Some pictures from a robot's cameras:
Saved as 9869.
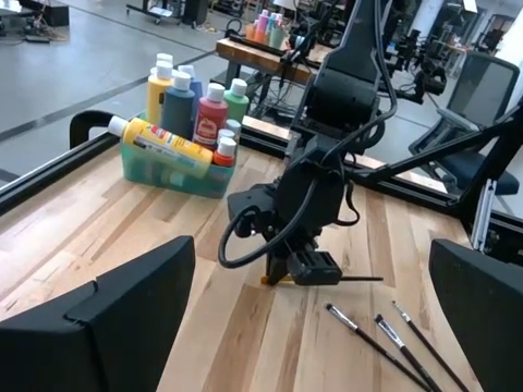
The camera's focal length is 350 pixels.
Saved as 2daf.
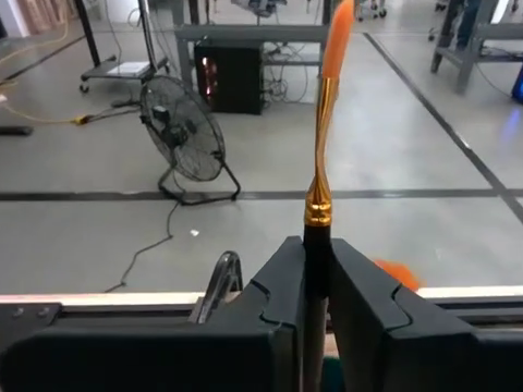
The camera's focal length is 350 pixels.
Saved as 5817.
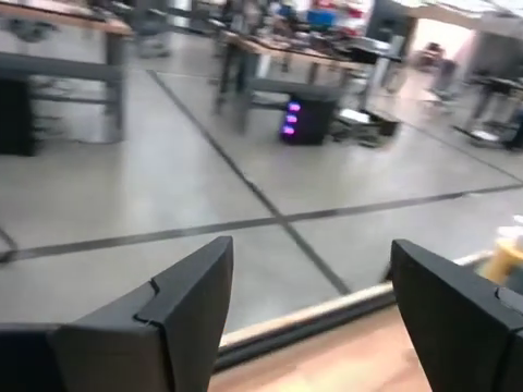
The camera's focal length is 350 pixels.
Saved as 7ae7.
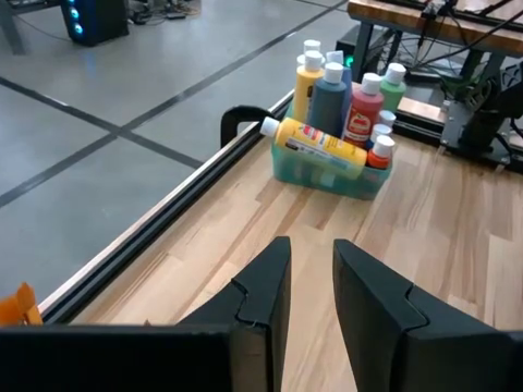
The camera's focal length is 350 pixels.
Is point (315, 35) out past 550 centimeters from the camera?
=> No.
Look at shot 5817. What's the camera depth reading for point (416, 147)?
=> 454.3 centimeters.
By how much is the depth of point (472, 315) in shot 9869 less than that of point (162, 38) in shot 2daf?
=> 330.9 centimeters.
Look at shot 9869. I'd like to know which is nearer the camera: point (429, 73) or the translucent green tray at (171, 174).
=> The translucent green tray at (171, 174).
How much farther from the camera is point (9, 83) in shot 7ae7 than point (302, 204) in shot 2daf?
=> 74.0 centimeters.
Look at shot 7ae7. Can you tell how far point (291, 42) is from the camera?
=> 362.5 centimeters.
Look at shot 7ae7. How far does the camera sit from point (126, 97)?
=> 253.3 centimeters.
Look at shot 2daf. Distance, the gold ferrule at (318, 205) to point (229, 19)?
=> 361.0 centimeters.
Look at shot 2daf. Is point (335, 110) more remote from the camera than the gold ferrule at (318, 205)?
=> Yes.
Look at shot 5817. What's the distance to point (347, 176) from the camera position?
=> 325.7 centimeters.
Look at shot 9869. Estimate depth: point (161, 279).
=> 8.6 centimeters.
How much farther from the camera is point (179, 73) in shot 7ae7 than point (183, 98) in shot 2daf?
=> 128.0 centimeters.
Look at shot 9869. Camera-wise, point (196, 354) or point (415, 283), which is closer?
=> Point (196, 354).
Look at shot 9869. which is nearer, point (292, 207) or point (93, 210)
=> Point (292, 207).
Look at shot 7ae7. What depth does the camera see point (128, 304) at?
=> 40.0 centimeters.
